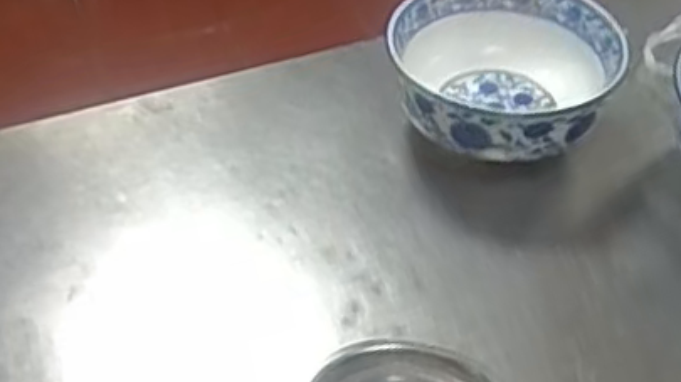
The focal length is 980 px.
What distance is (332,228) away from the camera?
0.684m

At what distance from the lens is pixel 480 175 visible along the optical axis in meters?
0.722

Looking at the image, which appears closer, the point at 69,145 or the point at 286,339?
the point at 286,339

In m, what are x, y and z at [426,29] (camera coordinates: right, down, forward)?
(0.066, -0.125, 0.760)

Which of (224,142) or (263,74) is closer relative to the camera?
(224,142)

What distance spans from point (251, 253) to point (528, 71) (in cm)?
27.2

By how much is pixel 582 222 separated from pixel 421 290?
0.136m

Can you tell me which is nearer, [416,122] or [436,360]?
[436,360]

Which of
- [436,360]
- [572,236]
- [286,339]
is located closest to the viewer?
[436,360]

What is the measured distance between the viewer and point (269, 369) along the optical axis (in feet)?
1.985

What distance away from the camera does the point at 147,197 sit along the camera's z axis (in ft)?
2.308

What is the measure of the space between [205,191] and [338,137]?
0.110 metres

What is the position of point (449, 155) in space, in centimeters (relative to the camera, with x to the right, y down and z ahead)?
(8.1, -2.6, 72.9)

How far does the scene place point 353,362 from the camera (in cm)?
57.0

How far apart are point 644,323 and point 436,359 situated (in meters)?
0.162

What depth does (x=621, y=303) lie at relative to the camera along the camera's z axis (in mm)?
649

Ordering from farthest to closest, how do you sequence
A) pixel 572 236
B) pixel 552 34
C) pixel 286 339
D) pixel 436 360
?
1. pixel 552 34
2. pixel 572 236
3. pixel 286 339
4. pixel 436 360

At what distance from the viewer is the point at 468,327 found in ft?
2.034

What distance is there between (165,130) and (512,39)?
27.9 centimetres

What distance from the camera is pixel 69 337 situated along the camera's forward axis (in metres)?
0.621

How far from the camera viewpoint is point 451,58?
771 millimetres

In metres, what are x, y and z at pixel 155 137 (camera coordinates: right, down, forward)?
(-0.142, -0.041, 0.749)

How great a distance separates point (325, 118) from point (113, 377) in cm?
26.6
